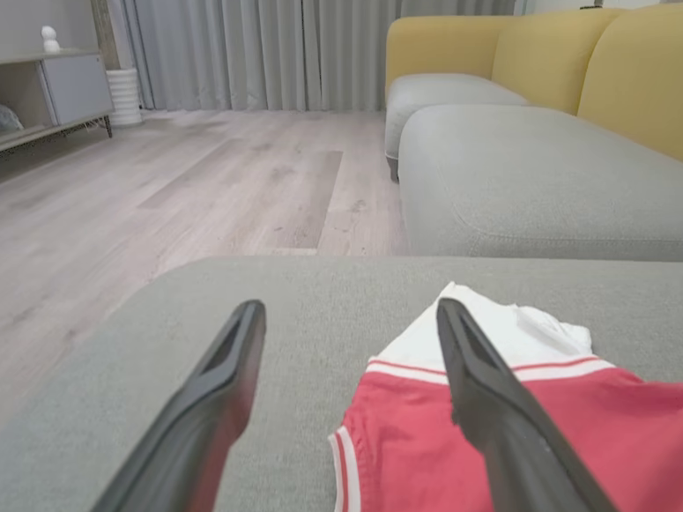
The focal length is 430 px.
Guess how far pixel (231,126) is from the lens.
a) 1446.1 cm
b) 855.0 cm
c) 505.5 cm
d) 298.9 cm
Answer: d) 298.9 cm
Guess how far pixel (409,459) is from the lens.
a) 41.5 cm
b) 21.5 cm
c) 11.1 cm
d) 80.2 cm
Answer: b) 21.5 cm
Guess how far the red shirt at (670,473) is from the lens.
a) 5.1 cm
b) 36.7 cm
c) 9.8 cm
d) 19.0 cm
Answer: d) 19.0 cm
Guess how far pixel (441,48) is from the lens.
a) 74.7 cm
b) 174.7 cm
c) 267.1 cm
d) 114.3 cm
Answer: c) 267.1 cm
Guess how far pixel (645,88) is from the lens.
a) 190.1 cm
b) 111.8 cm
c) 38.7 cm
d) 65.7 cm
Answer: b) 111.8 cm
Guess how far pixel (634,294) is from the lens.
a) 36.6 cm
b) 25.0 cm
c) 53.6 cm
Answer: a) 36.6 cm
